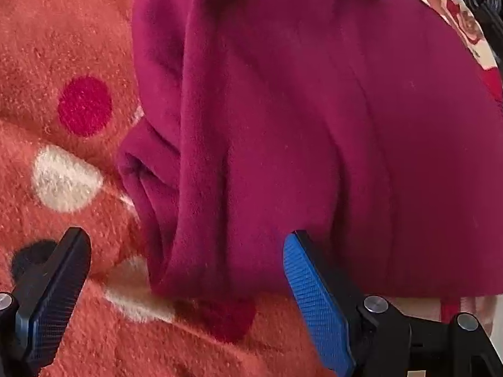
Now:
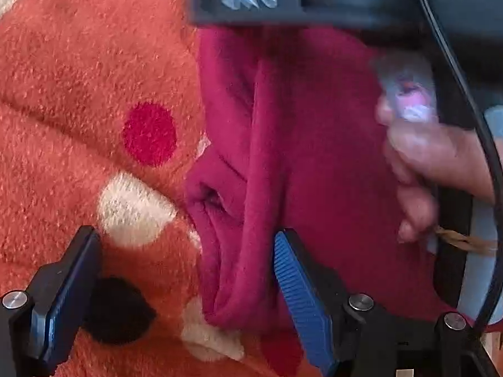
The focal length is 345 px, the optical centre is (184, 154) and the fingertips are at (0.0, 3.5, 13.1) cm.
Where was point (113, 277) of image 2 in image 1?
[46, 239]
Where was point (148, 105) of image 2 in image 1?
[83, 80]
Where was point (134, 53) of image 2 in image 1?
[69, 33]
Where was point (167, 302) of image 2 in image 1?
[97, 263]
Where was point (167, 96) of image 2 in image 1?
[103, 68]
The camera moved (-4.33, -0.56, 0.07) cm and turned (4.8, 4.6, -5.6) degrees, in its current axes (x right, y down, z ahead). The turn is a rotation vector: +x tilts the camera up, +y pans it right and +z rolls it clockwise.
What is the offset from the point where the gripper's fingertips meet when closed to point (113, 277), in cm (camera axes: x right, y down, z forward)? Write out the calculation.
Same point in image 1: (46, 239)
Lens distortion: too large to triangulate
Depth by eye ≈ 11.8 cm
Right of the camera ≈ -2.6 cm
Down from the camera ≈ 4.5 cm
From the fingertips = (right, down, depth) − fingertips = (-2.6, 4.5, 11.8) − (0.0, 3.5, 13.1) = (-2.6, 1.0, -1.3) cm
Between the fingers? maybe
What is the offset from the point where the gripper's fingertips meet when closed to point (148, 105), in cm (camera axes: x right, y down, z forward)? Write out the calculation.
Same point in image 1: (83, 80)
Lens distortion: small
Corrected for the turn = (83, 80) rotated by (-4.8, -4.6, 5.6) degrees = (61, 97)
Shift in x = 61 − 148 = -87 px
Pixels from centre = 61 − 184 = -123 px
Depth = (focal length × move right − pixels from centre × move ahead) / shift = (345 × (-4.33) − (-123) × 0.07) / (-87) = (-1493.85 − (-8.61)) / (-87) = -1485.24 / (-87) = 17.1 cm
Right of the camera = (x − centre x) × depth / focal length = (148 − 184) × 17.1 / 345 = -1.8 cm
Down from the camera = (y − centre y) × depth / focal length = (105 − 154) × 17.1 / 345 = -2.4 cm
From the fingertips = (right, down, depth) − fingertips = (-1.8, -2.4, 17.1) − (0.0, 3.5, 13.1) = (-1.8, -5.9, 4.0) cm
Between the fingers? no
